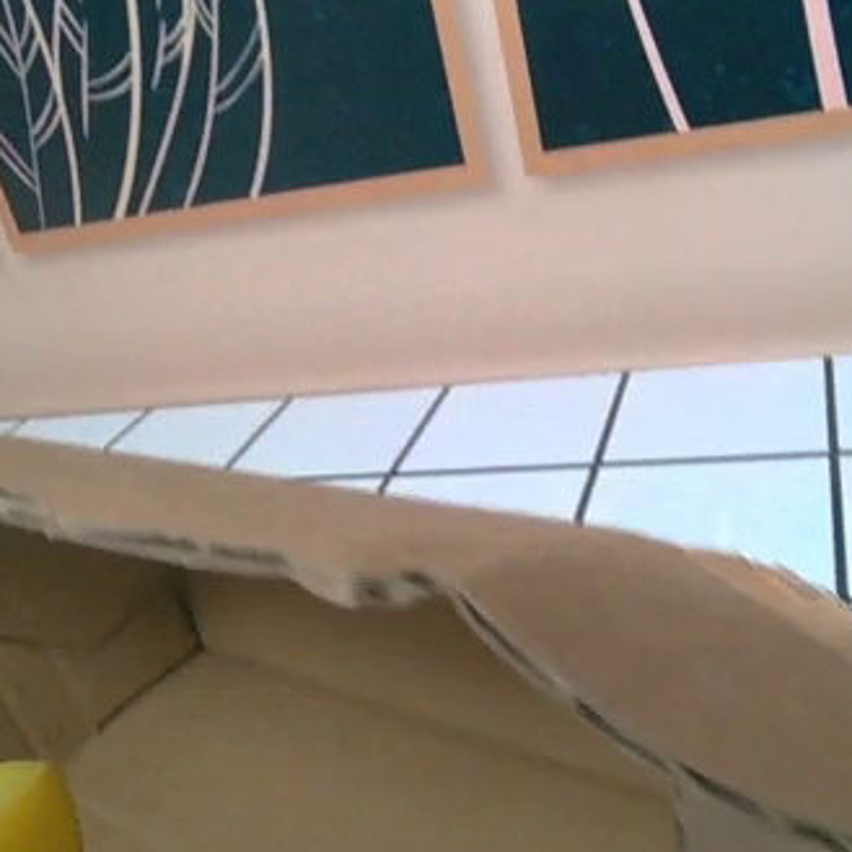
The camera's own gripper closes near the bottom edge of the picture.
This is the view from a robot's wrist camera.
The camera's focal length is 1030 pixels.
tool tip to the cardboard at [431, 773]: 21.7 centimeters.
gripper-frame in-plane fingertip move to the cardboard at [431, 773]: 1.0 centimeters to the left, 15.0 centimeters down.
